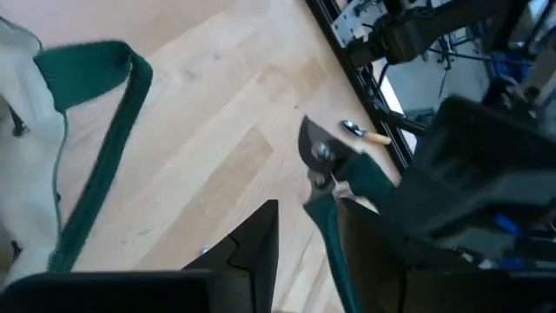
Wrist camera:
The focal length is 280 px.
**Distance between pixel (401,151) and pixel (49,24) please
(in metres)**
0.679 m

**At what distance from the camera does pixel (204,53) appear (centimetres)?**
34.7 cm

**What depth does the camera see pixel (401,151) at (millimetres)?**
691 mm

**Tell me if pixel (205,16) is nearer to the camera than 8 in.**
nope

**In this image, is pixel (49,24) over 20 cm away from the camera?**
yep

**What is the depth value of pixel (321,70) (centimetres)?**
52.2 cm

